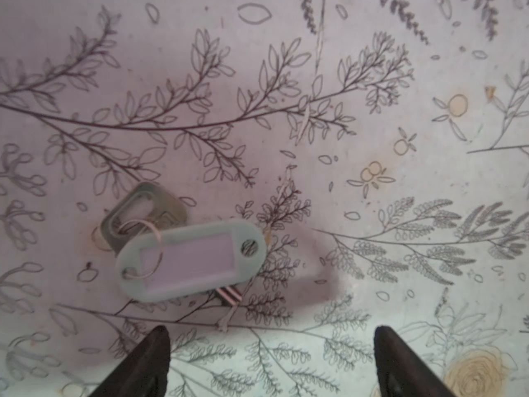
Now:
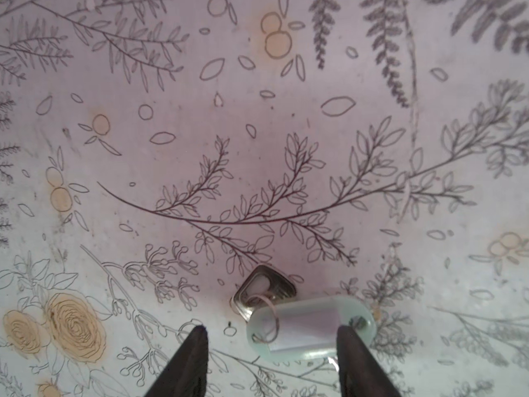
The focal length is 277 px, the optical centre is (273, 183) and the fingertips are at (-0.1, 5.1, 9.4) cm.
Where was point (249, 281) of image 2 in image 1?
[125, 204]
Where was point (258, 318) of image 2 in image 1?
[134, 249]
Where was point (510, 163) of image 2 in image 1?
[380, 102]
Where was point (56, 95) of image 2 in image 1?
out of view
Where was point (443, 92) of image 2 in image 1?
[343, 29]
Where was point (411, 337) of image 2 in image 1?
[296, 260]
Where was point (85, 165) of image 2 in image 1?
out of view
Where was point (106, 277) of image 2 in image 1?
out of view
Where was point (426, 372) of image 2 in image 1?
[304, 293]
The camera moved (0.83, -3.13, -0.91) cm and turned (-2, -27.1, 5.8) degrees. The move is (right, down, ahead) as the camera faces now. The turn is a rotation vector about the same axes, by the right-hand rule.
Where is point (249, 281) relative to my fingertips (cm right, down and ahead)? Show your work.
Match in image 1: (125, 204)
Lens distortion: small
Corrected for the turn = (125, 204) rotated by (2, 27.1, -5.8) degrees = (270, 199)
Parallax in y = 199 - 281 = -82 px
Pixels from centre = 199 - 183 = 16 px
Depth = (focal length · move down - pixels from centre · move ahead) / parallax = (277 · (-3.13) - 16 · (-0.91)) / (-82) = (-867.01 - (-14.56)) / (-82) = -852.45 / (-82) = 10.4 cm
Right of the camera ≈ -0.9 cm
Down from the camera ≈ 3.4 cm
Offset = (right, down, depth) - fingertips = (-0.9, 3.4, 10.4) - (-0.1, 5.1, 9.4) = (-0.8, -1.7, 1.0) cm
Between the fingers? no
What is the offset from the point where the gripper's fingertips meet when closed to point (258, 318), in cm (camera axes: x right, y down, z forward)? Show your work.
Match in image 1: (134, 249)
Lens distortion: small
Corrected for the turn = (134, 249) rotated by (2, 27.1, -5.8) degrees = (281, 239)
Parallax in y = 239 - 318 = -79 px
Pixels from centre = 239 - 183 = 56 px
Depth = (focal length · move down - pixels from centre · move ahead) / parallax = (277 · (-3.13) - 56 · (-0.91)) / (-79) = (-867.01 - (-50.96)) / (-79) = -816.05 / (-79) = 10.3 cm
Right of the camera ≈ -0.6 cm
Down from the camera ≈ 4.7 cm
Offset = (right, down, depth) - fingertips = (-0.6, 4.7, 10.3) - (-0.1, 5.1, 9.4) = (-0.5, -0.4, 0.9) cm
Between the fingers? maybe
